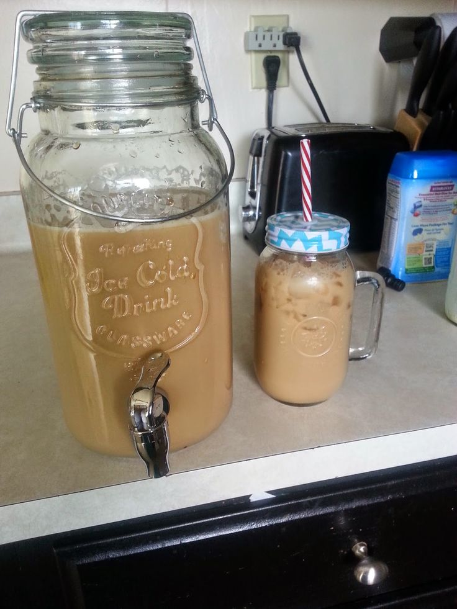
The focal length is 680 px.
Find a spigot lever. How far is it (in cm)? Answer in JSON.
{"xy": [151, 416], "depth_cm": 45.6}
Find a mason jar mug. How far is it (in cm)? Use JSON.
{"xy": [308, 308], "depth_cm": 54.6}
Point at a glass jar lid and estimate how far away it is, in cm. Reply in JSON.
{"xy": [111, 57], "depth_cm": 43.6}
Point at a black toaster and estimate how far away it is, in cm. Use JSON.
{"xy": [331, 176], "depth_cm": 92.3}
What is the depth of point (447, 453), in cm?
56.7
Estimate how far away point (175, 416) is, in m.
0.516
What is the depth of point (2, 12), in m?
0.879
